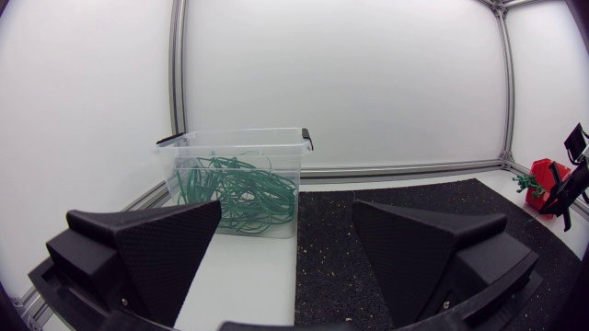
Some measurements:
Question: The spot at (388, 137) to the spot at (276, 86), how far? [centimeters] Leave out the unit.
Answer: 38.0

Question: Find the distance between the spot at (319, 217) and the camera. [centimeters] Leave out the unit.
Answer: 39.7

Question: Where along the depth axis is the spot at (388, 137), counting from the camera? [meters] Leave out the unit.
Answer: 0.602

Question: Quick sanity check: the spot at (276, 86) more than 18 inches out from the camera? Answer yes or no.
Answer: Yes

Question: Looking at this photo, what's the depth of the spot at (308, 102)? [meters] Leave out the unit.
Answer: 0.594

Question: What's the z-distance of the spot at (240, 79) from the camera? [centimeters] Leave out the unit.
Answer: 58.8

